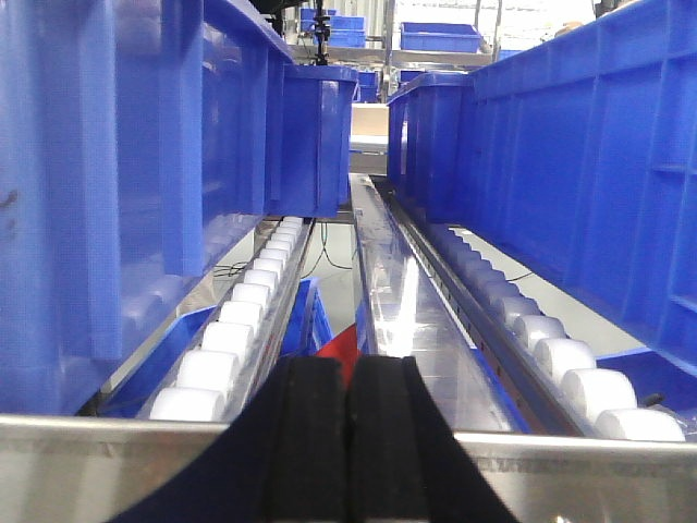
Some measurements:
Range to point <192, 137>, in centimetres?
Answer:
Approximately 27.9 cm.
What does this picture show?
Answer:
It shows a metal rack with rows of white rollers and large blue plastic bins on both sides, seen from a camera with dark gripper fingers at the bottom edge.
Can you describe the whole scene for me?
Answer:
Large blue plastic bins stand on the left and right of a metal rack, resting along tracks of white rollers that run away from the camera. A shiny metal strip runs down the middle, and more blue containers sit on shelving in the background. Dark gripper fingers poke in at the bottom, and a bit of something red shows below the rack.
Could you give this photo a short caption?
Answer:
Blue bins on a roller rack
